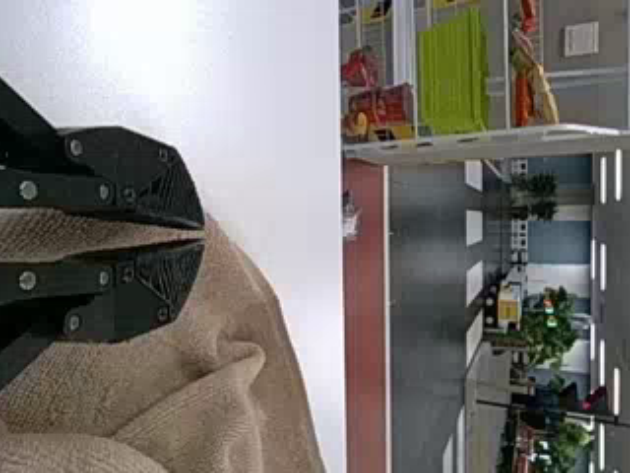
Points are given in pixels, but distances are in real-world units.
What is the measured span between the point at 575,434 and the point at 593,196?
19.593 ft

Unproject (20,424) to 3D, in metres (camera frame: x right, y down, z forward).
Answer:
(-0.129, 0.083, 0.197)

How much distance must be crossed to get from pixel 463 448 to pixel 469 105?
19.483 feet

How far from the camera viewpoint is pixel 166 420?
9.02 inches

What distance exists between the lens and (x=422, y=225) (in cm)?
405.0

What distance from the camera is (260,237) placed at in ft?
1.15

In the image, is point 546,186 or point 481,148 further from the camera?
point 546,186

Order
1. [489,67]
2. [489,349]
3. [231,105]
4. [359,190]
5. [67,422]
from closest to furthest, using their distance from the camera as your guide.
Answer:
[67,422] → [231,105] → [489,67] → [359,190] → [489,349]

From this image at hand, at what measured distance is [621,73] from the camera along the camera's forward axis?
1.59 meters

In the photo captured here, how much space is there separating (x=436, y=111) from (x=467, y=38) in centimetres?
22.8

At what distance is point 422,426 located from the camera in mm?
3969

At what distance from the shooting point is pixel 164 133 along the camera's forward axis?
26.8 centimetres

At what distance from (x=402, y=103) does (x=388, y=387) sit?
7.680ft

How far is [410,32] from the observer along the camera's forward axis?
1605 mm

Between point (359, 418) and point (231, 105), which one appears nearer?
point (231, 105)

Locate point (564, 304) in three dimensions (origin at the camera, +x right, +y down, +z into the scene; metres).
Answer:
(5.490, 1.499, 8.969)

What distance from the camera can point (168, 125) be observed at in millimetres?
271

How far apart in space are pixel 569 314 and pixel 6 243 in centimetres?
1032.2

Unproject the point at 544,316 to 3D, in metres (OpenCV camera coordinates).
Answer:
(4.651, 1.618, 8.285)

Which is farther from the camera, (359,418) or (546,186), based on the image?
(546,186)

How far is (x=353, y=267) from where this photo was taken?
8.480 feet

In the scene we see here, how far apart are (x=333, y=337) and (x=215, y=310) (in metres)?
0.21

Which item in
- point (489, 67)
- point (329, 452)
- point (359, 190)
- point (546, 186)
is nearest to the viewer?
point (329, 452)
